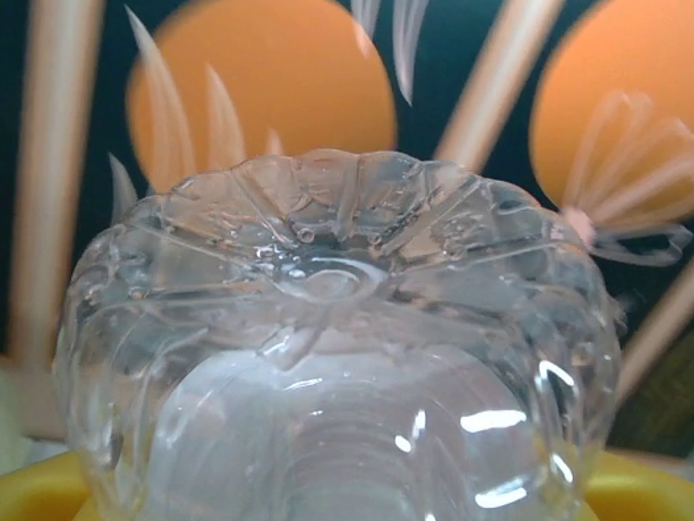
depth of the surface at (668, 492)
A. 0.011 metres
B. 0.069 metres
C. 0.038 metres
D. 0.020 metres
B.
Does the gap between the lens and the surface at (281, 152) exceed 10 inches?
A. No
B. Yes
B.
